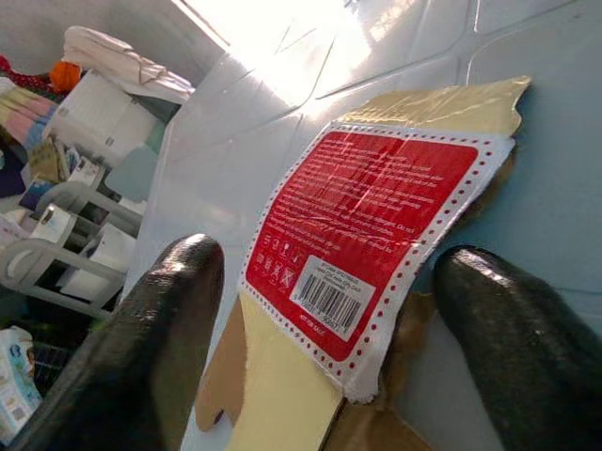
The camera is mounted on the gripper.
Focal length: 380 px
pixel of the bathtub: not in this picture
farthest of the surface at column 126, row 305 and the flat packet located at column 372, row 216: the flat packet located at column 372, row 216
